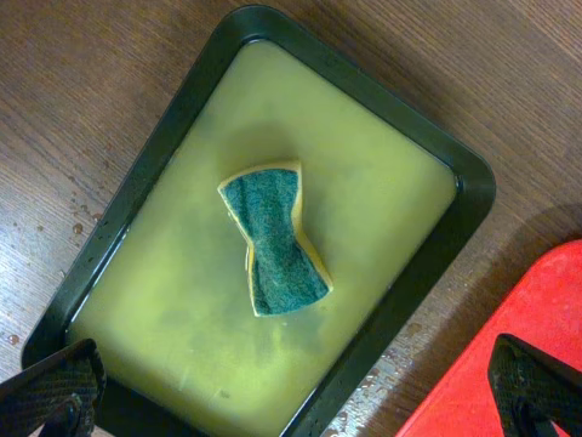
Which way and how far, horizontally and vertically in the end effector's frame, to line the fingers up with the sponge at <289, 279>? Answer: 0.6 centimeters left / 7.0 centimeters down.
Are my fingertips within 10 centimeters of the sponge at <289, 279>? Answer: No.
